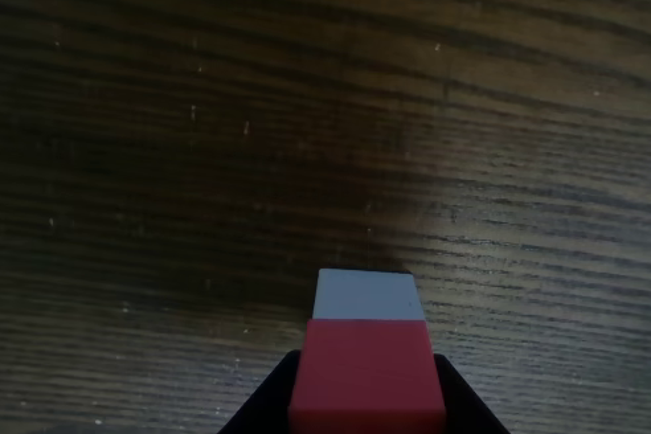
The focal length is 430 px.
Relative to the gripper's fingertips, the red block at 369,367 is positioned 0.002 m to the right, 0.015 m up and 0.011 m back.
